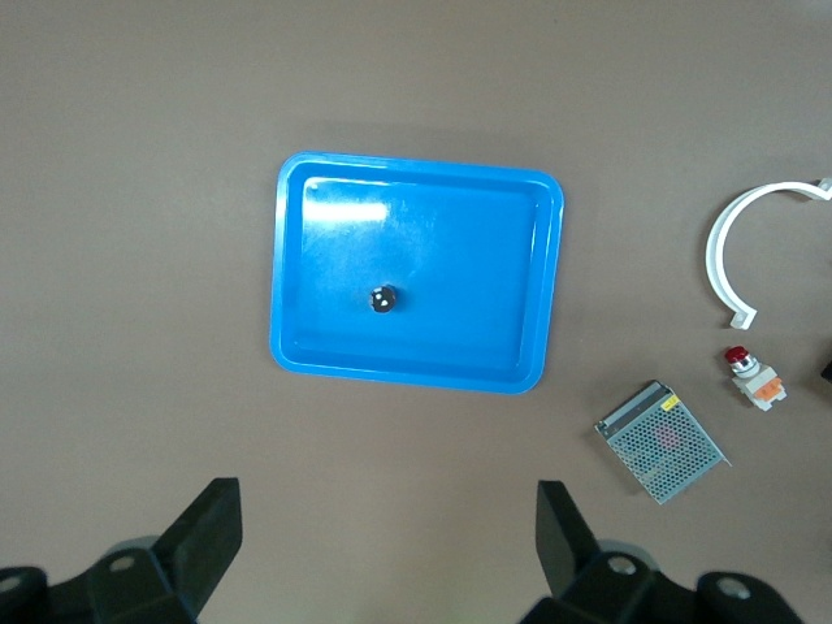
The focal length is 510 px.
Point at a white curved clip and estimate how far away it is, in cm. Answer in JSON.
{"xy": [715, 263], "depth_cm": 59.5}
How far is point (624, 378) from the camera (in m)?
0.64
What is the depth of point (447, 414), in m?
0.65
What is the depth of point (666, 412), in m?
0.60
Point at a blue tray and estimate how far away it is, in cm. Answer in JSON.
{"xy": [455, 243], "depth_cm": 61.9}
